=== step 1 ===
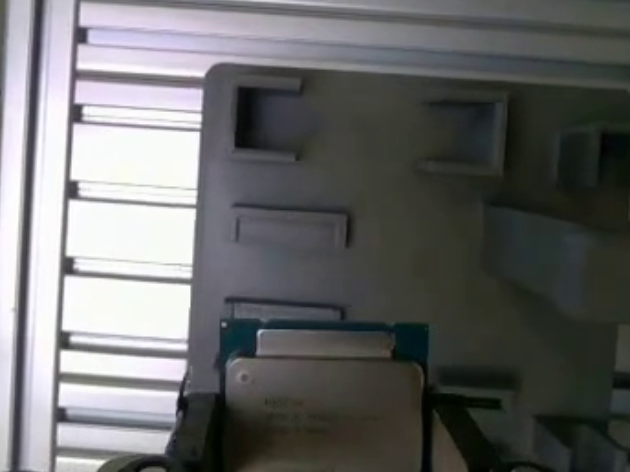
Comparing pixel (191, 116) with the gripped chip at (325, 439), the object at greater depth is pixel (191, 116).
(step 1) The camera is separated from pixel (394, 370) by 16.0 centimeters.
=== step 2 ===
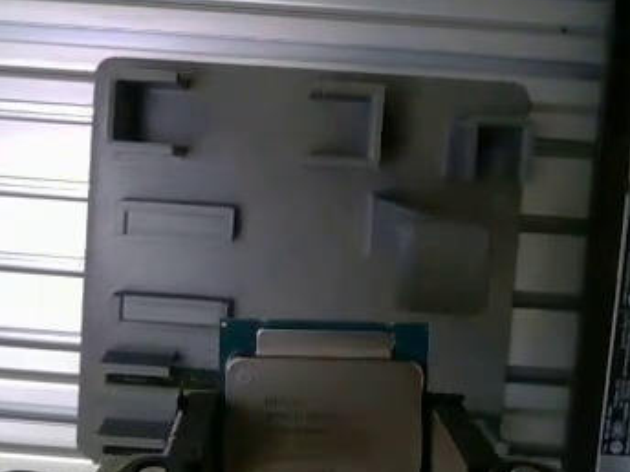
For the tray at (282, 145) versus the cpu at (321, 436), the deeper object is the tray.
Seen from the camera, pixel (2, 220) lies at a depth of 36.5 centimeters.
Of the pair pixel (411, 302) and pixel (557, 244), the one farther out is pixel (557, 244).
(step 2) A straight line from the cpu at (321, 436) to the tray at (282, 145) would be 22.1 centimeters long.
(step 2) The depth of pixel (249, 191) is 36.2 centimeters.
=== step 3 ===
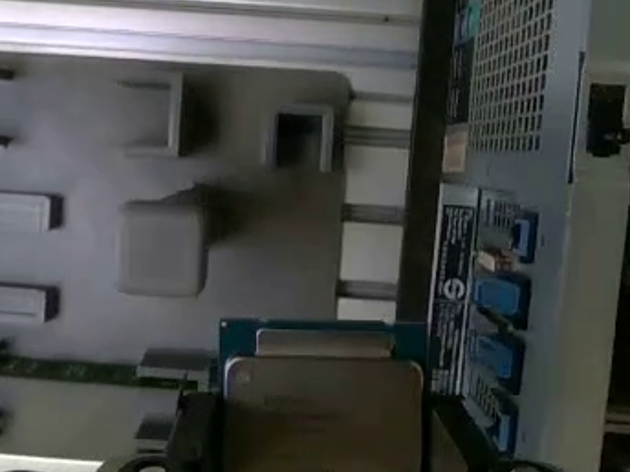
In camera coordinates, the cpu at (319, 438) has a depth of 15.9 centimeters.
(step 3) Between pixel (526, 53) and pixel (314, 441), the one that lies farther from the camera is pixel (526, 53).
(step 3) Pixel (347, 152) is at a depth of 37.0 centimeters.
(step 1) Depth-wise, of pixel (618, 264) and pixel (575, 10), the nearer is pixel (618, 264).
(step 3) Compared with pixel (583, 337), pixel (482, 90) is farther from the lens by 8.9 centimeters.
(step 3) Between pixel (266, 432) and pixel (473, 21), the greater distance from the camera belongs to pixel (473, 21).
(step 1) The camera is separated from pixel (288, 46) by 36.2 centimeters.
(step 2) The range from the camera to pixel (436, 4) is 36.3 centimeters.
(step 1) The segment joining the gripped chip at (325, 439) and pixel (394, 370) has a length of 2.1 centimeters.
